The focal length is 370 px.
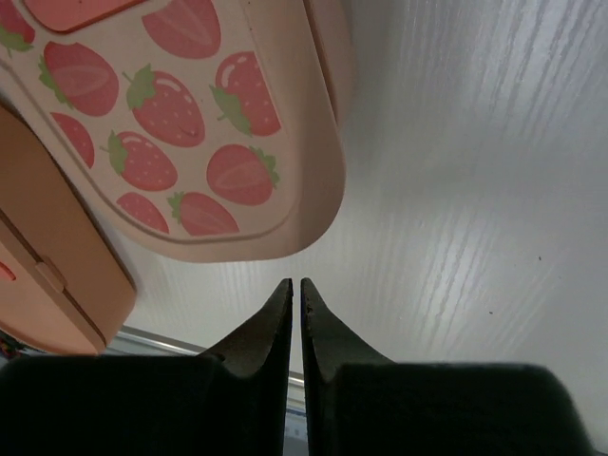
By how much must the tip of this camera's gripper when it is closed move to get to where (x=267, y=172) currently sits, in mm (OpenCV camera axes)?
(-7, -38, -38)

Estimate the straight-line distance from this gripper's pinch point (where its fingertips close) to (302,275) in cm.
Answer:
7.4

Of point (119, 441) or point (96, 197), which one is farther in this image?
point (96, 197)

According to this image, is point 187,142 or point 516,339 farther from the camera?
point 516,339

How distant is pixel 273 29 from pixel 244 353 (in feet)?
0.239

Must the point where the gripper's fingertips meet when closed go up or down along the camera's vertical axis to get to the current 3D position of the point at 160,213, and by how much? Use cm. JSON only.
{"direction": "up", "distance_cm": 2.7}

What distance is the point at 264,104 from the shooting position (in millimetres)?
98

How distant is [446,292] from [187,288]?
0.174 m

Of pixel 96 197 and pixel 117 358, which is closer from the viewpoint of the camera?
pixel 117 358

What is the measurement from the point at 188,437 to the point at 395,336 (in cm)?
22.6

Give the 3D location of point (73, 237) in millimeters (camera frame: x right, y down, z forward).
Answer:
(-140, 4, 224)

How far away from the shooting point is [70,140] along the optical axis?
123 millimetres

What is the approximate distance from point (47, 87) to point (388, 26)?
10.9 centimetres

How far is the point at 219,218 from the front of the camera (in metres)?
0.129

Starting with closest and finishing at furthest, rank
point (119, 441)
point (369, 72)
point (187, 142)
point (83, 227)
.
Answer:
point (119, 441), point (187, 142), point (369, 72), point (83, 227)

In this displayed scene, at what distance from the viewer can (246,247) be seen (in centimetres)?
13.4

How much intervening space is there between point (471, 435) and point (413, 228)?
152mm

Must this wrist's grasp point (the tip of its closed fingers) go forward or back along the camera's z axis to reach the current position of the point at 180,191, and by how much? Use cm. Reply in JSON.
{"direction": "back", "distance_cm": 2.4}

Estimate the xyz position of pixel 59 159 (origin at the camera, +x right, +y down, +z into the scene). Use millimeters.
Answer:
(-87, -26, 131)

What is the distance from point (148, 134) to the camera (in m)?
0.113

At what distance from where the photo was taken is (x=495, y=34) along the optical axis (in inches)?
4.56

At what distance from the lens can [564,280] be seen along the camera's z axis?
0.566 feet

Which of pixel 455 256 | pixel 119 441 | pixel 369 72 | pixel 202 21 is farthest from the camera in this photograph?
pixel 455 256

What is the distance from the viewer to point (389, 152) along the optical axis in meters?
0.153

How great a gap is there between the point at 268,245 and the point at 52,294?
16.2cm

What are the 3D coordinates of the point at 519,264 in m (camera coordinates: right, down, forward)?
(0.101, 0.016, 0.173)

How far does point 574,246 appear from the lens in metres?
0.159
